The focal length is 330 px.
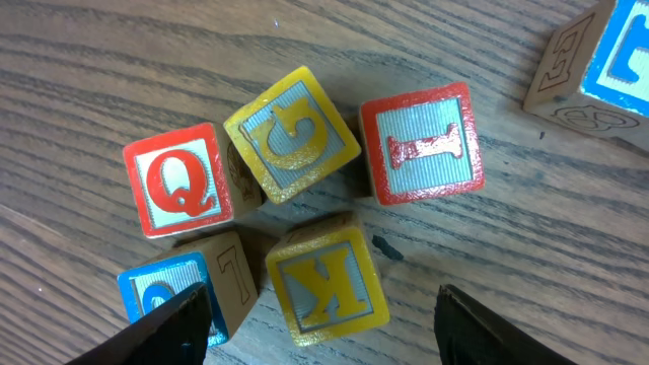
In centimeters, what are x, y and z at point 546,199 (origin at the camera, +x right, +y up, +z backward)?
(8.0, -0.6, -11.6)

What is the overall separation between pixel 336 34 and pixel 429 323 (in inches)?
4.42

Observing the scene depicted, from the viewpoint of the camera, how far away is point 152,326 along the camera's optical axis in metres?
0.067

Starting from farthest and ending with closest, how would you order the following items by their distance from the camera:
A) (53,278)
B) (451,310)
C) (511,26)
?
(53,278) > (511,26) > (451,310)

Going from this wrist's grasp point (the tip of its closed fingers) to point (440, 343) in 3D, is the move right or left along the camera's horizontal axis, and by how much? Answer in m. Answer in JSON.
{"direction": "right", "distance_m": 0.034}

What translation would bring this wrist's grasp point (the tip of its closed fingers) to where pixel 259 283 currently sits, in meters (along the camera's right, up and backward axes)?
(-0.024, -0.005, -0.033)

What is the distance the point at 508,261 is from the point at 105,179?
158mm

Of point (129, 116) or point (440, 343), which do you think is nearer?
point (440, 343)

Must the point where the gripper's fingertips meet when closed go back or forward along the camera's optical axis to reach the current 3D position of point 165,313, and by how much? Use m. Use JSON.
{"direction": "back", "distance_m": 0.022}

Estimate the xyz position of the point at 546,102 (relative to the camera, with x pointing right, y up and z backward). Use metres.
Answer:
(0.069, 0.024, -0.101)

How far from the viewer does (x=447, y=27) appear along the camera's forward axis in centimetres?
11.5

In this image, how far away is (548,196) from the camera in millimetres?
115

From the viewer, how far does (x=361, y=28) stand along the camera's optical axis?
11.9 cm

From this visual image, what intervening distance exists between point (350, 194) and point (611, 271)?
0.096 metres

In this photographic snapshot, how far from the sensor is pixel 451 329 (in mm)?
84

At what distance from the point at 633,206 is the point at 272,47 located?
0.458 feet

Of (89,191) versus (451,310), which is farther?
(89,191)

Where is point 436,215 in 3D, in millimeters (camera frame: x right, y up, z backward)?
(42, -12, -119)

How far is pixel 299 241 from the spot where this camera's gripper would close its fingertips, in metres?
0.018

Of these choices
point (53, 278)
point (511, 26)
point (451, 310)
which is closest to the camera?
point (451, 310)

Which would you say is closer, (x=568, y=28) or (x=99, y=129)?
(x=568, y=28)

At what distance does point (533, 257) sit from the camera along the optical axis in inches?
4.61

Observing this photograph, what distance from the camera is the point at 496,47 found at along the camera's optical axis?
11.4 cm

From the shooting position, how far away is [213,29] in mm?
124

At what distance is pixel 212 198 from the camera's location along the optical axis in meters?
0.095

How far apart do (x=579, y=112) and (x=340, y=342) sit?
11.2 centimetres

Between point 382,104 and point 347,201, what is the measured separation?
0.044 metres
